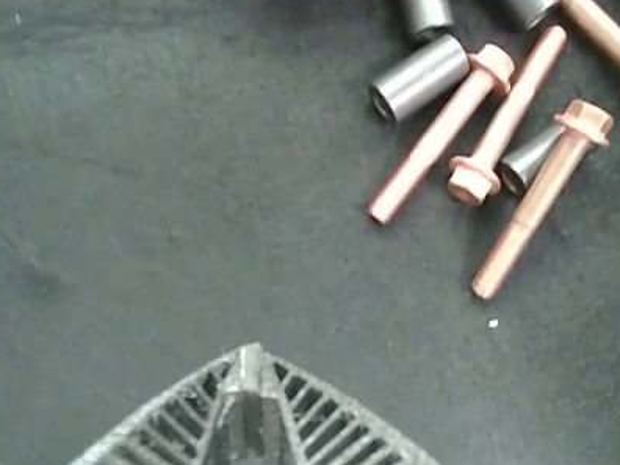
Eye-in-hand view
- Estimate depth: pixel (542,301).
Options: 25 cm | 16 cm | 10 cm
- 25 cm
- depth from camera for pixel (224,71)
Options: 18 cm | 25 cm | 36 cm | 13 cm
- 25 cm
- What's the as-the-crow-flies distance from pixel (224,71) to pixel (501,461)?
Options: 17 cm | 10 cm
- 17 cm
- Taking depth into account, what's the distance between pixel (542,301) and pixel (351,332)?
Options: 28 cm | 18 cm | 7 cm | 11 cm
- 7 cm
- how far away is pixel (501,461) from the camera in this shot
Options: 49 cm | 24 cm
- 24 cm
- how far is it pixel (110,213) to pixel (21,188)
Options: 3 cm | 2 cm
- 3 cm
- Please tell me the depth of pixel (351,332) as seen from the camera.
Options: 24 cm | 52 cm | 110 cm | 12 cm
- 24 cm
